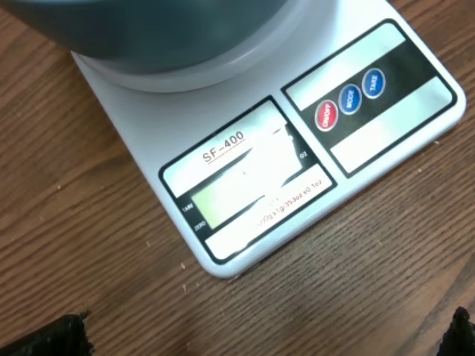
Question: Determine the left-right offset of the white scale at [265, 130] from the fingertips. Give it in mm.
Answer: 2 millimeters to the left or so.

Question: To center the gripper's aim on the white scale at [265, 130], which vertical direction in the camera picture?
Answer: Go up to aim at the white scale at [265, 130].

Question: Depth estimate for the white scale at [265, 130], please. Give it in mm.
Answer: The camera is 180 millimeters from the white scale at [265, 130].

